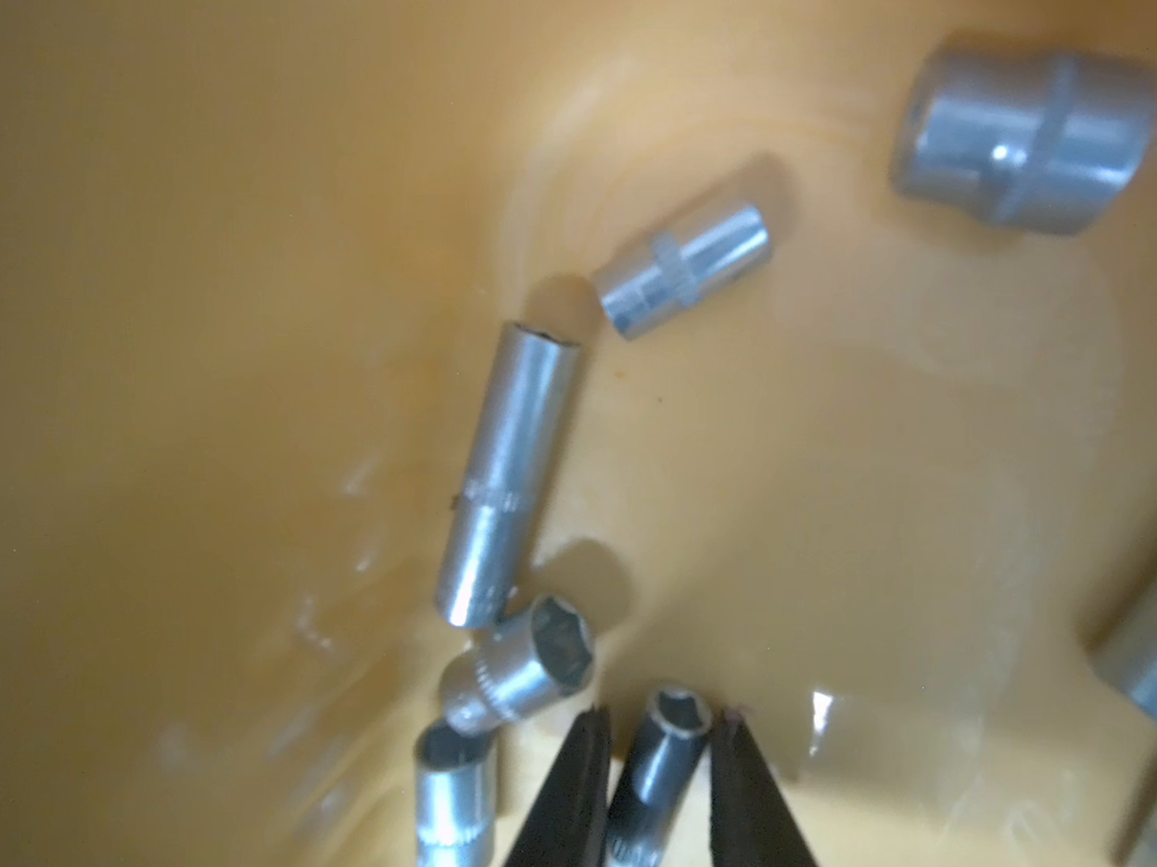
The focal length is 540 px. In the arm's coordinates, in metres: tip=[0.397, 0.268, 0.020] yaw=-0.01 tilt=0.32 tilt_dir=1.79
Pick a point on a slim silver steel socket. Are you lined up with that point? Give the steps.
Slim silver steel socket: pixel (657, 780)
Going straight down, the gripper lands at: (659, 739)
Offset right in the picture ≈ 0.001 m
Offset up in the picture ≈ -0.002 m
Picture right, in the arm's axes = (cos(yaw), sin(yaw)) = (cos(-0.01), sin(-0.01)) = (1.000, -0.010)
Picture up, in the arm's axes = (-sin(yaw), cos(yaw)) = (0.010, 1.000)
Move = offset right × picture right + offset up × picture up = 0.001 × (1.000, -0.010) + (-0.002) × (0.010, 1.000) = (0.001, -0.002) m
Goal = tip + move = (0.397, 0.268) + (0.001, -0.002) = (0.398, 0.266) m
Length of the move = √(0.001² + (-0.002)²) = 0.002 m
Lined up (within 0.02 m)? 0.002 < 0.02, so yes
